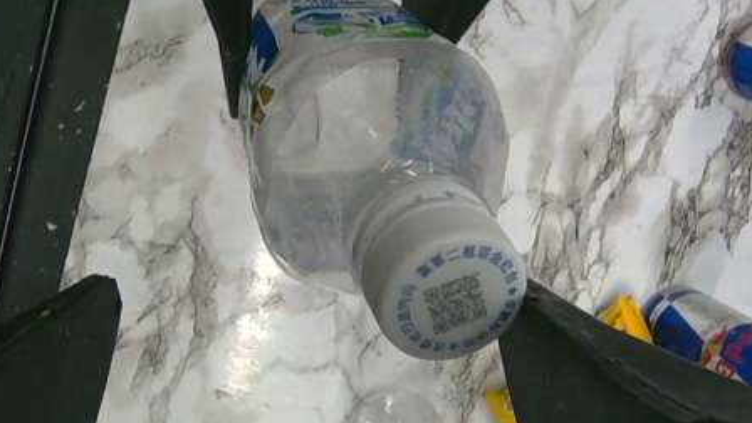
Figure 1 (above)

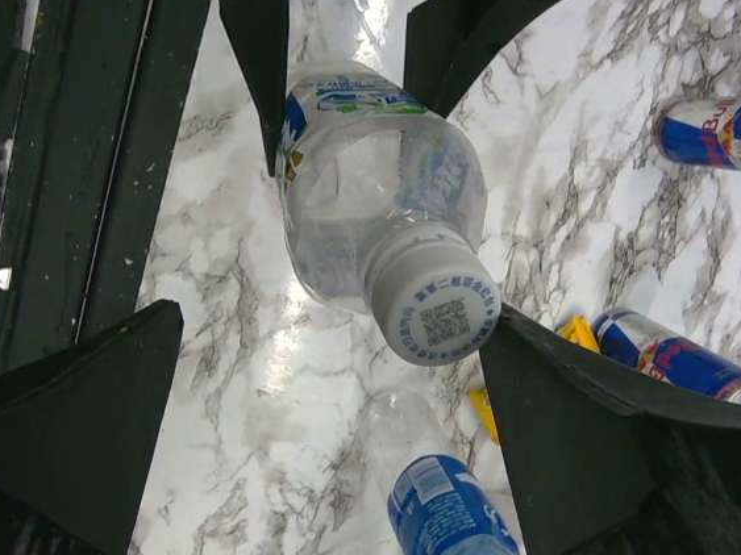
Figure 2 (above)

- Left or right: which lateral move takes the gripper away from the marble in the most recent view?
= left
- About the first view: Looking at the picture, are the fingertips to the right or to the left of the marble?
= left
